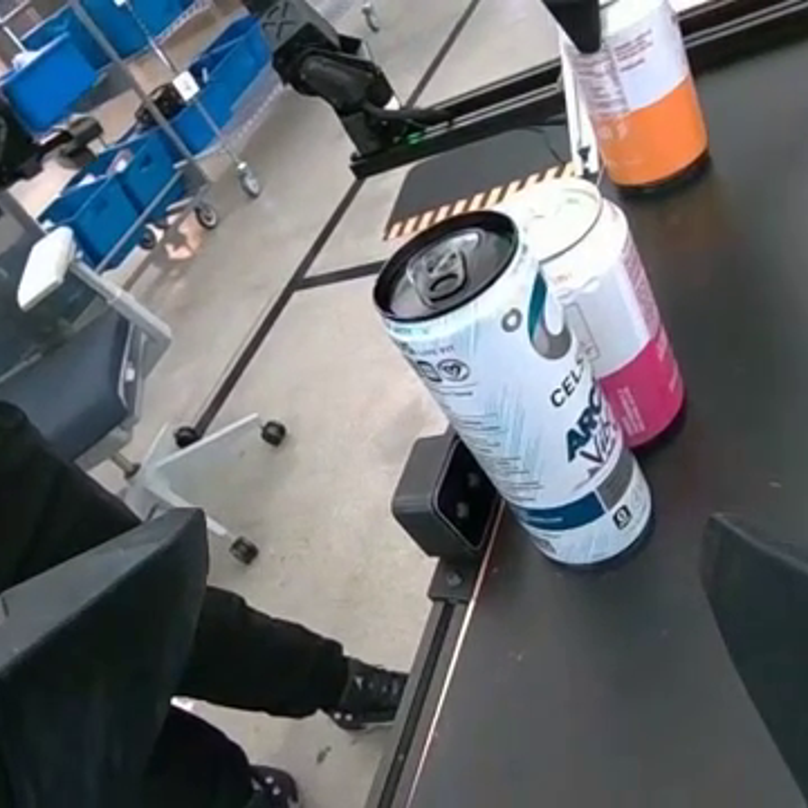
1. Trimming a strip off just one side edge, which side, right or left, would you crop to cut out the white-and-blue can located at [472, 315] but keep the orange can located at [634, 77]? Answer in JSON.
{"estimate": "left"}
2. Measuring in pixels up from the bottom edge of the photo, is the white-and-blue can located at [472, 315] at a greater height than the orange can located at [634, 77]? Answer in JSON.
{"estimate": "no"}
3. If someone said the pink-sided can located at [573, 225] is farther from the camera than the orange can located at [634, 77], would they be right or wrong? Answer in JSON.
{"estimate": "wrong"}
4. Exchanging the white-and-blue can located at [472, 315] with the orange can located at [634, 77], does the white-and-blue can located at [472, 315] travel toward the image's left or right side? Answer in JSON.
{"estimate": "right"}
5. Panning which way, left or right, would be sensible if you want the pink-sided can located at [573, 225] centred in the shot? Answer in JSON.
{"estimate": "right"}
